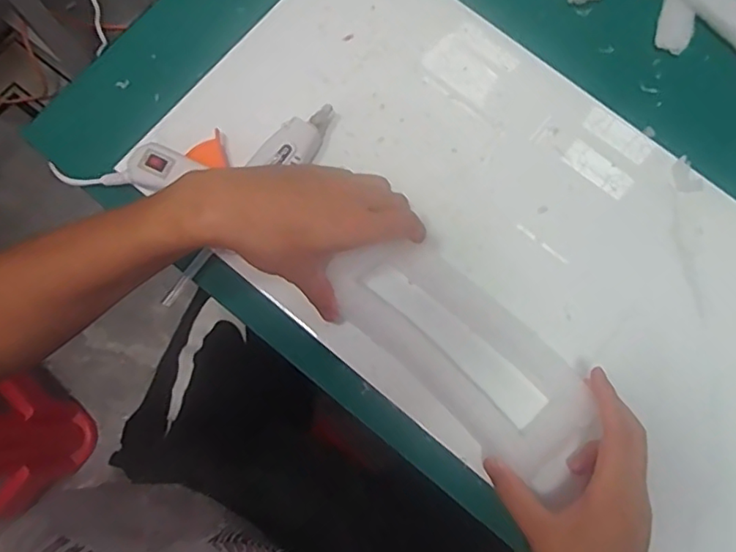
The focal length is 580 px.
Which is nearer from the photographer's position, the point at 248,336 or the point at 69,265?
the point at 69,265

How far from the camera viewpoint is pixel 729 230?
45.1 centimetres

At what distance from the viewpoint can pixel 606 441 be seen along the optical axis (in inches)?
14.82

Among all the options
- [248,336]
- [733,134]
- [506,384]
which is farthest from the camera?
[248,336]

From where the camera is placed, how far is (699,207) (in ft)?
1.50

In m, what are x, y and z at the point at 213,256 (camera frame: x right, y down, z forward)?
(-0.119, -0.015, 0.455)

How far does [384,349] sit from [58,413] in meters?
0.92

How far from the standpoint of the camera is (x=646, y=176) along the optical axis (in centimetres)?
46.4

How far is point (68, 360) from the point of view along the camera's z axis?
1.20 m

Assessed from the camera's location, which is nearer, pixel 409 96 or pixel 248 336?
pixel 409 96

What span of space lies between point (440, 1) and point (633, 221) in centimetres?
24.9

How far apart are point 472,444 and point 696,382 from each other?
0.18m

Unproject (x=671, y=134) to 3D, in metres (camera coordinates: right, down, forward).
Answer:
(0.260, -0.121, 0.488)

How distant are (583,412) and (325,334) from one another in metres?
0.20

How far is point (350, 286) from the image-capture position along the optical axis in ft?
1.46

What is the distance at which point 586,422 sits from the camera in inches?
16.14

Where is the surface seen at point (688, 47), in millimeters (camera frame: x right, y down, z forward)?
(278, -198, 494)

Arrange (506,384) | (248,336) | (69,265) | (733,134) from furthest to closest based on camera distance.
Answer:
1. (248,336)
2. (733,134)
3. (506,384)
4. (69,265)

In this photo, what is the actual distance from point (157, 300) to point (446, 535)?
0.87m

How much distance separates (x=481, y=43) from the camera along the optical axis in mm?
493

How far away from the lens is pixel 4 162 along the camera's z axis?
1386 mm

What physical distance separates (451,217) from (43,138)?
0.35 meters

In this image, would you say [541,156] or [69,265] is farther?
[541,156]
